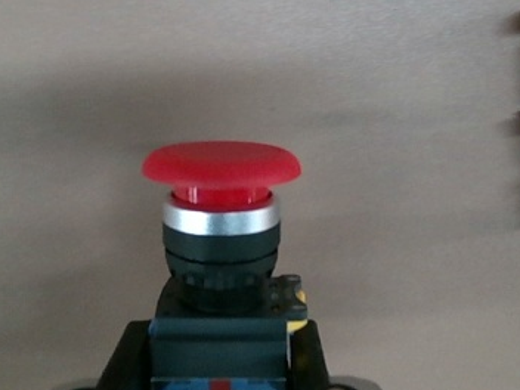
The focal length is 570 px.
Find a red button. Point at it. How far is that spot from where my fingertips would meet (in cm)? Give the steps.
Where the fingertips would meet: at (221, 350), depth: about 16.4 cm
Red button: at (217, 176), depth: about 13.1 cm
Forward = object depth - fingertip depth = 13.1 - 16.4 = -3.3 cm
Right of the fingertips: about 0.1 cm
Down from the fingertips: about -5.2 cm
Distance = sqrt(forward^2 + right^2 + down^2) = sqrt((-3.3)^2 + 0.1^2 + (-5.2)^2) = 6.2 cm
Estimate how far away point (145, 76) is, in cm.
19.9
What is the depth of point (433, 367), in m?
0.219
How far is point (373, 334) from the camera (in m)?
0.217
